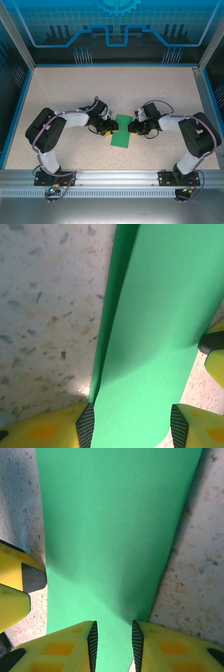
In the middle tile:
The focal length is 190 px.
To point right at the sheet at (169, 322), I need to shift 2.0 centimeters right and 3.4 centimeters up.
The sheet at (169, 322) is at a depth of 10.5 centimeters.
